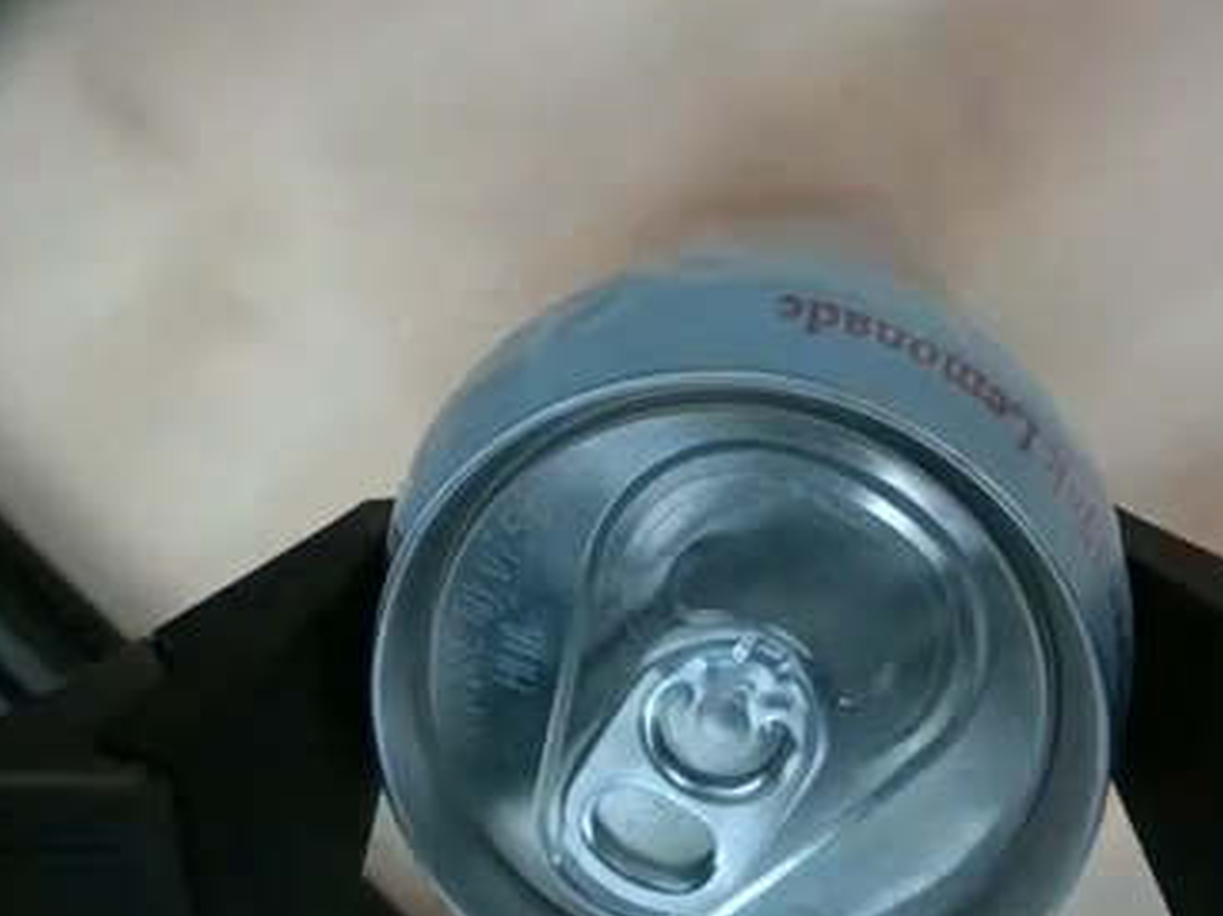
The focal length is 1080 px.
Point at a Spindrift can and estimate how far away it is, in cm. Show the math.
Position in the image: (754, 641)
Edges: (384, 604), (1124, 604)
Apparent size = 1124 − 384 = 740 px
Actual size ≈ 5.7 cm
Depth = focal length × actual size / apparent size = 1080 × 5.7 / 740 = 8.3 cm
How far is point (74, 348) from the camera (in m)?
0.20
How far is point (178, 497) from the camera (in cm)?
21.3
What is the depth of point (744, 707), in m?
0.08
